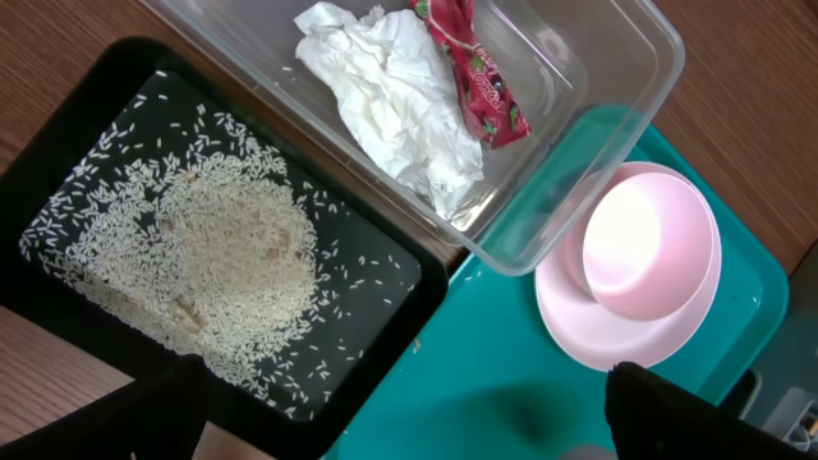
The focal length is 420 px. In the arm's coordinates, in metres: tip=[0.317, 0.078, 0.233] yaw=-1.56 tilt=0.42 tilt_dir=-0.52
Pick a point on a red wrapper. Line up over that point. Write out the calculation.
Red wrapper: pixel (479, 77)
Spot straight below the gripper: (341, 244)
Offset right in the picture ≈ 0.089 m
Offset up in the picture ≈ 0.120 m
Picture right, in the arm's axes = (cos(yaw), sin(yaw)) = (cos(-1.56), sin(-1.56)) = (0.011, -1.000)
Picture up, in the arm's axes = (-sin(yaw), cos(yaw)) = (1.000, 0.011)
Move = offset right × picture right + offset up × picture up = 0.089 × (0.011, -1.000) + 0.120 × (1.000, 0.011) = (0.121, -0.088) m
Goal = tip + move = (0.317, 0.078) + (0.121, -0.088) = (0.438, -0.010) m
Distance to move = √(0.121² + (-0.088)²) = 0.150 m
Lined up to begin with (within 0.02 m)? 0.150 ≥ 0.02, so no
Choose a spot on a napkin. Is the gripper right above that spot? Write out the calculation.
Napkin: pixel (382, 88)
Spot straight below the gripper: (341, 244)
Offset right in the picture ≈ 0.026 m
Offset up in the picture ≈ 0.114 m
Picture right, in the arm's axes = (cos(yaw), sin(yaw)) = (cos(-1.56), sin(-1.56)) = (0.011, -1.000)
Picture up, in the arm's axes = (-sin(yaw), cos(yaw)) = (1.000, 0.011)
Move = offset right × picture right + offset up × picture up = 0.026 × (0.011, -1.000) + 0.114 × (1.000, 0.011) = (0.114, -0.025) m
Goal = tip + move = (0.317, 0.078) + (0.114, -0.025) = (0.431, 0.053) m
Distance to move = √(0.114² + (-0.025)²) = 0.117 m
Lined up (within 0.02 m)? 0.117 ≥ 0.02, so no
